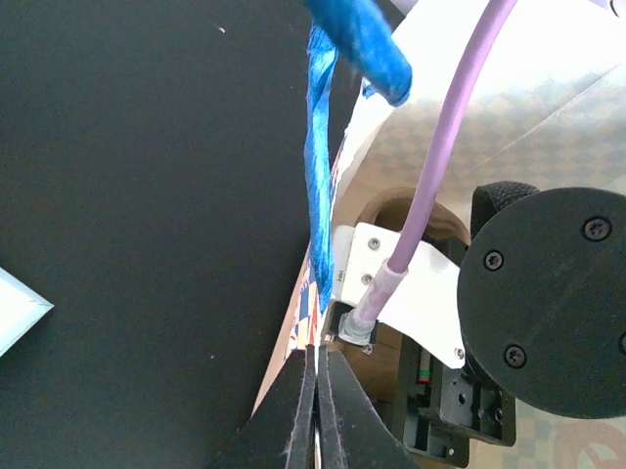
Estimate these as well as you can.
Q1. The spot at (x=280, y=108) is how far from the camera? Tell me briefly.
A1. The spot at (x=280, y=108) lies at roughly 46 centimeters from the camera.

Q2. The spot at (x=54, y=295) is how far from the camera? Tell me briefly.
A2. The spot at (x=54, y=295) lies at roughly 31 centimeters from the camera.

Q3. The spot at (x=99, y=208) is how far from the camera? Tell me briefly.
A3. The spot at (x=99, y=208) lies at roughly 35 centimeters from the camera.

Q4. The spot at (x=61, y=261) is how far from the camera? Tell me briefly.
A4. The spot at (x=61, y=261) lies at roughly 32 centimeters from the camera.

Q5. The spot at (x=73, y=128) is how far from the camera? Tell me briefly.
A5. The spot at (x=73, y=128) lies at roughly 36 centimeters from the camera.

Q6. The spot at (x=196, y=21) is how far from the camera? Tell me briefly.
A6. The spot at (x=196, y=21) lies at roughly 47 centimeters from the camera.

